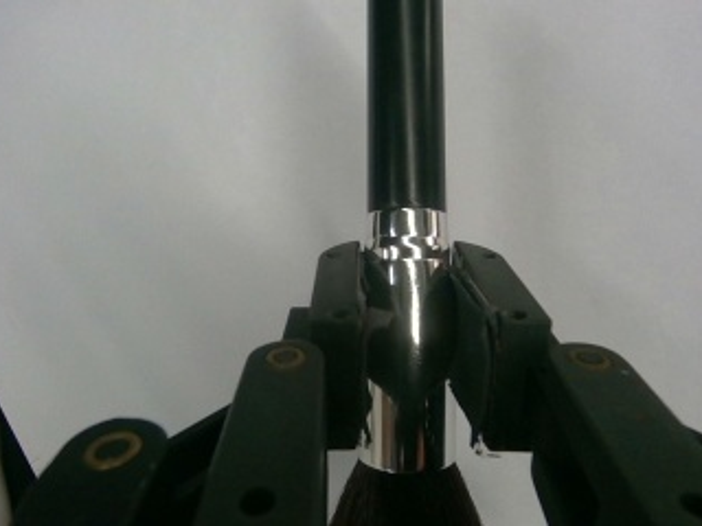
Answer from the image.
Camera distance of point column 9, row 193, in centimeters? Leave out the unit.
18.2

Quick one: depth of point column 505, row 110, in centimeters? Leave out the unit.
17.1

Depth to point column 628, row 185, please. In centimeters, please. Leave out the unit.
16.4

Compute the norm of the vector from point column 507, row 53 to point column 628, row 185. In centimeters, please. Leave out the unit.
6.4

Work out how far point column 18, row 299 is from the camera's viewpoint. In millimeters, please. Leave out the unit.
177

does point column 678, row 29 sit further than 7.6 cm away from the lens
yes

